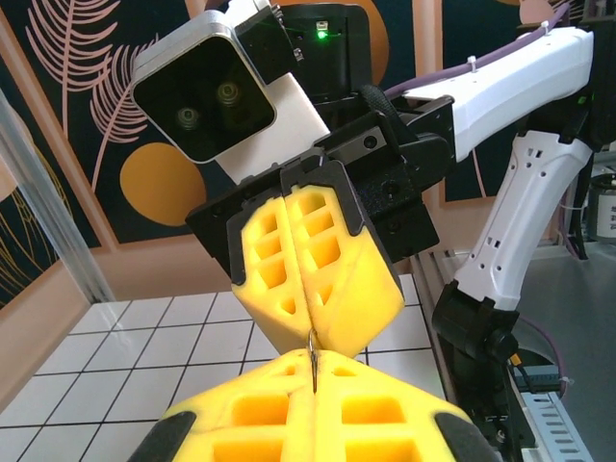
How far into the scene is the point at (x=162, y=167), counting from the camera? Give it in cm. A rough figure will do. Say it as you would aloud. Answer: Seventy-five centimetres
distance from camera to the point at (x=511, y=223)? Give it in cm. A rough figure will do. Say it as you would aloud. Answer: Forty centimetres
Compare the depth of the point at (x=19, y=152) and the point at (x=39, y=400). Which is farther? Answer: The point at (x=19, y=152)
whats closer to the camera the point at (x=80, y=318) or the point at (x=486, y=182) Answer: The point at (x=486, y=182)
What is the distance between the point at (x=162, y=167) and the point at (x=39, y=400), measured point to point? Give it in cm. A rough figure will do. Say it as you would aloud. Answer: Forty-five centimetres
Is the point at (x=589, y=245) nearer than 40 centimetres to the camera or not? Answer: No
